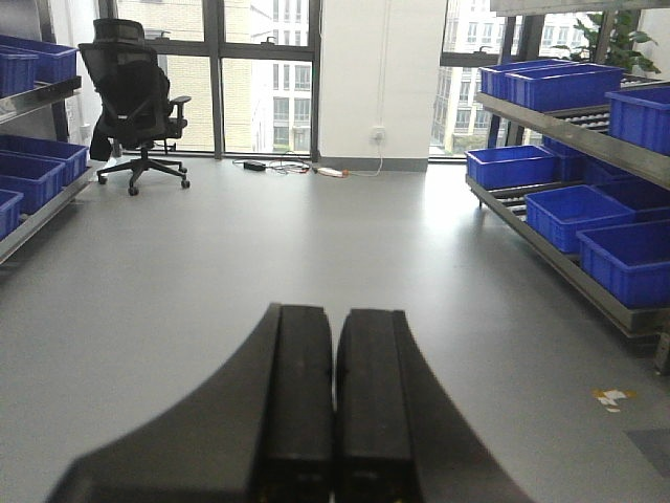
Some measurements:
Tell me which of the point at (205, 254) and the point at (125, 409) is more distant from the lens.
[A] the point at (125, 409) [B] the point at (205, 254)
B
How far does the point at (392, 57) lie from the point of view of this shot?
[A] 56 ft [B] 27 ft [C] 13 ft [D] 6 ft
C
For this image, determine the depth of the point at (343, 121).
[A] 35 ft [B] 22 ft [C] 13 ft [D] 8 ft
C
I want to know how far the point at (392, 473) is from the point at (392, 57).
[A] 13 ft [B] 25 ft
A
